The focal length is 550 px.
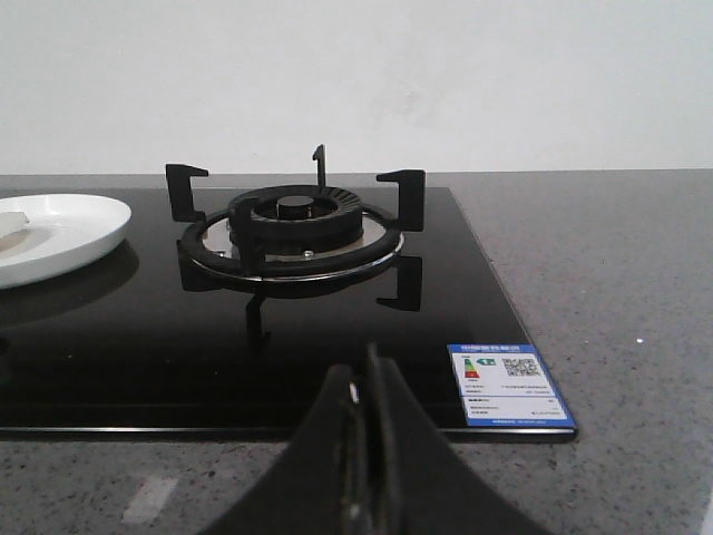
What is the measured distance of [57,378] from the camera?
10.85 inches

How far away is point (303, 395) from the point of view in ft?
0.847

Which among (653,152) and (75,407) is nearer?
(75,407)

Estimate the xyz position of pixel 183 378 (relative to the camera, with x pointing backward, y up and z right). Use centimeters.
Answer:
(-27.4, -6.1, -8.4)

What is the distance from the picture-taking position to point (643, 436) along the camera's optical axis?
0.239 m

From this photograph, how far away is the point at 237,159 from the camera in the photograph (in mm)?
706

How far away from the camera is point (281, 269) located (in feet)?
1.222

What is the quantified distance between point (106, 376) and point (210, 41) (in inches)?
19.27

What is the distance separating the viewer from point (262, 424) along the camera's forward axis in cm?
24.1

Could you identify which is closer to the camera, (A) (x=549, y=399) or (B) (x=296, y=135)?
(A) (x=549, y=399)

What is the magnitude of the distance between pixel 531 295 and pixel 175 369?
0.747 ft

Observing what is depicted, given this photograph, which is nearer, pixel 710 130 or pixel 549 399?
pixel 549 399

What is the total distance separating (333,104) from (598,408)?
510 millimetres

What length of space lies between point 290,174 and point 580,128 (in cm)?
36.5

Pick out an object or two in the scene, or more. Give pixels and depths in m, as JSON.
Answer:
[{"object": "blue label", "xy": [507, 385], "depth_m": 0.261}]

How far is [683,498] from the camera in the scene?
20.7 cm

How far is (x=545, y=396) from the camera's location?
25.3 centimetres

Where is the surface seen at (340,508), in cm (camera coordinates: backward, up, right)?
(-6.6, -3.0, -0.2)
